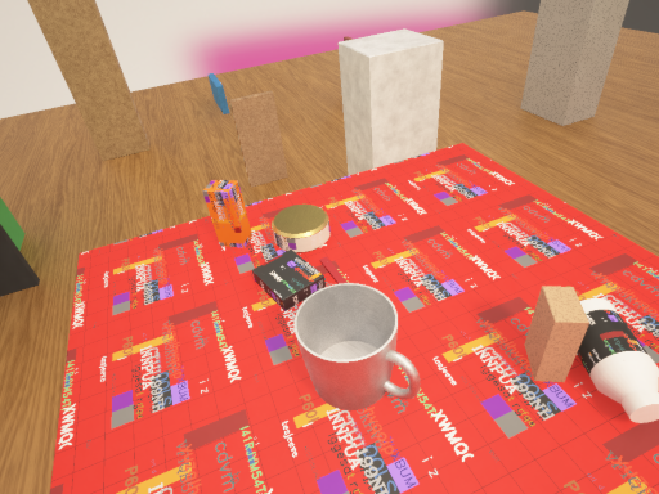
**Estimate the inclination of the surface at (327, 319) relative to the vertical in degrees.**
5

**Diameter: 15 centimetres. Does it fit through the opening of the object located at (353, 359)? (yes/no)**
no

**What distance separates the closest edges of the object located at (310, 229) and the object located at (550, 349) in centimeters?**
29

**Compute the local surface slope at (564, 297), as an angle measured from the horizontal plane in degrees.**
0

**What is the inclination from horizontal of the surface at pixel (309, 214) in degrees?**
0

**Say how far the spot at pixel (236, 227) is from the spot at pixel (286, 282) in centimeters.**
13

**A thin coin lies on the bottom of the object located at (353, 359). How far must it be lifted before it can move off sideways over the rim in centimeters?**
8

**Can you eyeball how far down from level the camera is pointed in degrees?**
38

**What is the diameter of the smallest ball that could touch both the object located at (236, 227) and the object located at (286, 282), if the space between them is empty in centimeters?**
7

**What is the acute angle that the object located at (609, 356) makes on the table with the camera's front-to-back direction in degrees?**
4

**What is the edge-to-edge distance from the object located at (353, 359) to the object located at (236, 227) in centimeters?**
23

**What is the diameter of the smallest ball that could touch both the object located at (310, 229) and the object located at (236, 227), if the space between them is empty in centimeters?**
4

